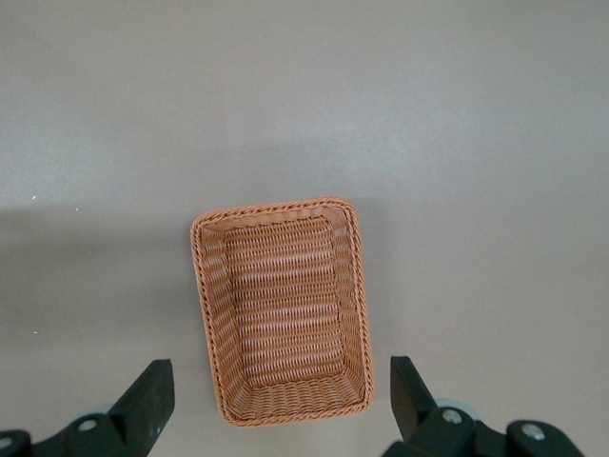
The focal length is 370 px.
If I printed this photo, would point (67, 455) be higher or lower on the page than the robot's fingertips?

Point (67, 455) is lower in the photo.

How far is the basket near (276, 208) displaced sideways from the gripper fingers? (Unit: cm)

It comes to 2.9 centimetres to the left.

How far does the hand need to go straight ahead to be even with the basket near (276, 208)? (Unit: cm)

I'd say 37.2 centimetres.

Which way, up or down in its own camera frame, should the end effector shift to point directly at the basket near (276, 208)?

The gripper should go up.

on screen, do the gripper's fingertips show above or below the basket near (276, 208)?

The gripper's fingertips appear below the basket near (276, 208) in the image.

